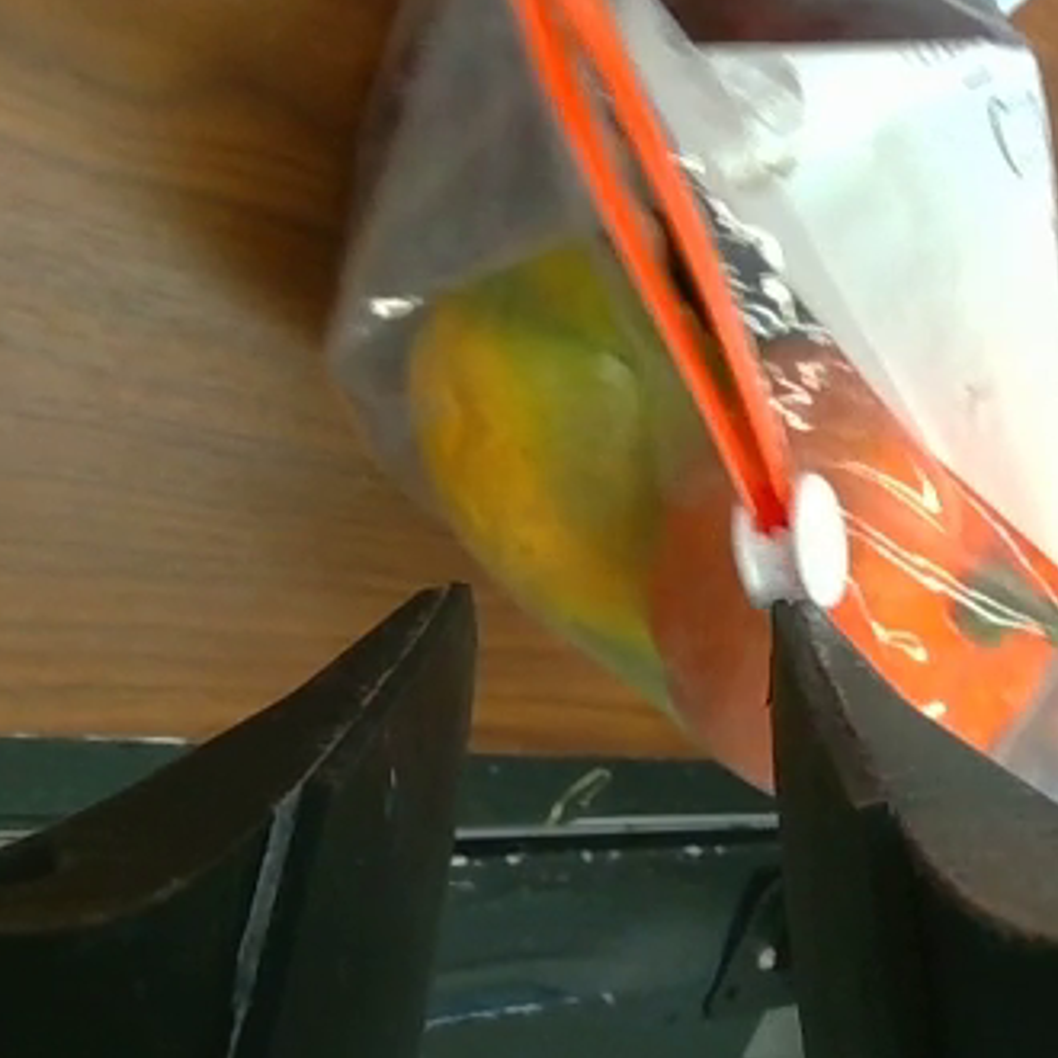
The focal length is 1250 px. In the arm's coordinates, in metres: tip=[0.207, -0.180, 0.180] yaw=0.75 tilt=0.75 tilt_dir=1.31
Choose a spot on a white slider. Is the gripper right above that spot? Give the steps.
White slider: pixel (803, 546)
Spot straight below the gripper: (148, 246)
Error right in the image ≈ 0.031 m
Error up in the image ≈ -0.002 m
Image right, in the arm's axes = (cos(yaw), sin(yaw)) = (cos(0.75), sin(0.75)) = (0.732, 0.682)
Image up, in the arm's axes = (-sin(yaw), cos(yaw)) = (-0.682, 0.732)
Move = error right * image right + error up * image up = 0.031 * (0.732, 0.682) + (-0.002) * (-0.682, 0.732) = (0.024, 0.020) m
Goal = tip + move = (0.207, -0.180) + (0.024, 0.020) = (0.231, -0.160) m
Length of the move = sqrt(0.024^2 + 0.020^2) = 0.031 m
Lined up (within 0.02 m)? 0.031 >= 0.02, so no
